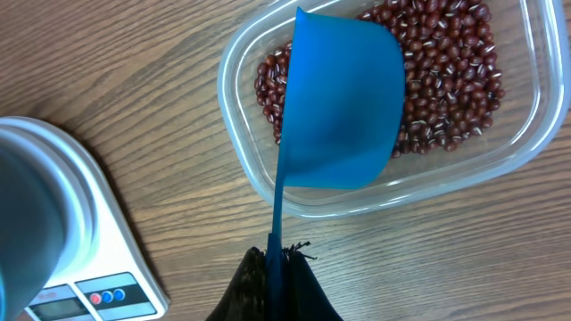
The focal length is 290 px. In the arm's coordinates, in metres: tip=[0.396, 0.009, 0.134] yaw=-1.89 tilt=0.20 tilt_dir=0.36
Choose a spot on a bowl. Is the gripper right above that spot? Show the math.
Bowl: at (417, 177)
Going straight down, the gripper lands at: (282, 265)
Error right in the image ≈ 0.064 m
Error up in the image ≈ 0.007 m
Image right, in the arm's axes = (cos(yaw), sin(yaw)) = (cos(-1.89), sin(-1.89)) = (-0.314, -0.949)
Image up, in the arm's axes = (-sin(yaw), cos(yaw)) = (0.949, -0.314)
Move = error right * image right + error up * image up = 0.064 * (-0.314, -0.949) + 0.007 * (0.949, -0.314) = (-0.013, -0.063) m
Target = tip + move = (0.396, 0.009) + (-0.013, -0.063) = (0.383, -0.054) m
Length of the move = sqrt((-0.013)^2 + (-0.063)^2) = 0.064 m
Lined up (within 0.02 m)? 0.064 >= 0.02, so no
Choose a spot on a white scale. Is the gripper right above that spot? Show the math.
White scale: at (102, 286)
Going straight down, the gripper lands at: (282, 265)
Error right in the image ≈ -0.191 m
Error up in the image ≈ -0.133 m
Image right, in the arm's axes = (cos(yaw), sin(yaw)) = (cos(-1.89), sin(-1.89)) = (-0.314, -0.949)
Image up, in the arm's axes = (-sin(yaw), cos(yaw)) = (0.949, -0.314)
Move = error right * image right + error up * image up = -0.191 * (-0.314, -0.949) + (-0.133) * (0.949, -0.314) = (-0.066, 0.223) m
Target = tip + move = (0.396, 0.009) + (-0.066, 0.223) = (0.330, 0.232) m
Length of the move = sqrt((-0.066)^2 + 0.223^2) = 0.233 m
Lined up (within 0.02 m)? 0.233 >= 0.02, so no
